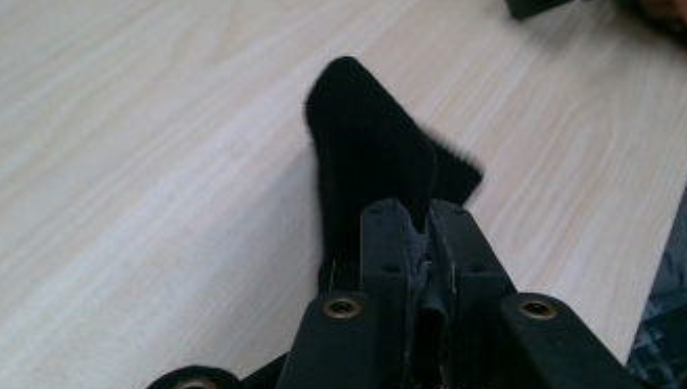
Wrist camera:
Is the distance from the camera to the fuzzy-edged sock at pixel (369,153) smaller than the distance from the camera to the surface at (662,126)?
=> Yes.
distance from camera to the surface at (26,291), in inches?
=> ~6.8 in.
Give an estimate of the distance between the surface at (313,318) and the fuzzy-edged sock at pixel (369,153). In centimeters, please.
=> ~7.4 cm.
